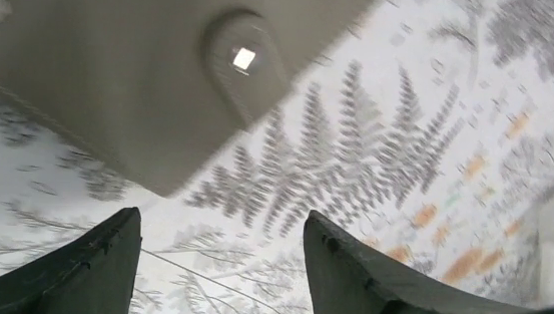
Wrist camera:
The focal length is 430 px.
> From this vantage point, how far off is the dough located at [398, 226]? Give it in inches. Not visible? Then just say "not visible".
not visible
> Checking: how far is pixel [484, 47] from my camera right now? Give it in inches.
About 9 in.
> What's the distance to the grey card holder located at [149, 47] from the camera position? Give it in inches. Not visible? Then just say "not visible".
About 5 in.
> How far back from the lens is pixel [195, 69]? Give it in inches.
About 6 in.
